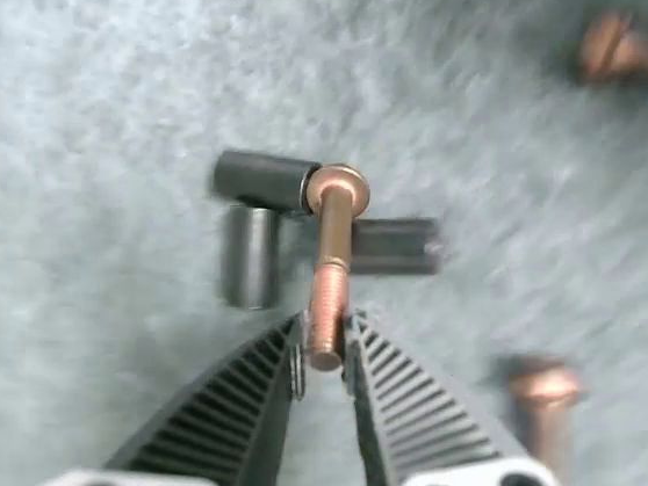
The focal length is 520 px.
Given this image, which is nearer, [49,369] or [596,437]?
[596,437]

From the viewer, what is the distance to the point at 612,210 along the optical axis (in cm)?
15.1

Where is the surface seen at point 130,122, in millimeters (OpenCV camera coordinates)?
(-78, -49, 216)

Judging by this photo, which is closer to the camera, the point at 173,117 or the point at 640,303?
the point at 640,303

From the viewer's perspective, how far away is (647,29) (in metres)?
0.148

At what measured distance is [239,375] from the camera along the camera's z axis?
0.104m

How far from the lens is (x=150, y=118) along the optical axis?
0.212 meters

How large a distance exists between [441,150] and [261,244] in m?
0.069

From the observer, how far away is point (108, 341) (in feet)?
0.720

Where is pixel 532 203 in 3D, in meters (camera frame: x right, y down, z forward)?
(0.064, -0.012, 0.159)

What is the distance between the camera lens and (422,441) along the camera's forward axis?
83 mm

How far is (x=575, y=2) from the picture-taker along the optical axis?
0.155m

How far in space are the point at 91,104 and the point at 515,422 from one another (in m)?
0.203

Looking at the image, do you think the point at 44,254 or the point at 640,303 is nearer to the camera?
the point at 640,303

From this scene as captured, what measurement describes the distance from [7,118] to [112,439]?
150mm

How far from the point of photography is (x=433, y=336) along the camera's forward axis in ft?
0.556

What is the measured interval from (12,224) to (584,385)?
0.786ft

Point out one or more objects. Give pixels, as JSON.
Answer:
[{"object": "copper bolt", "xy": [332, 246]}]
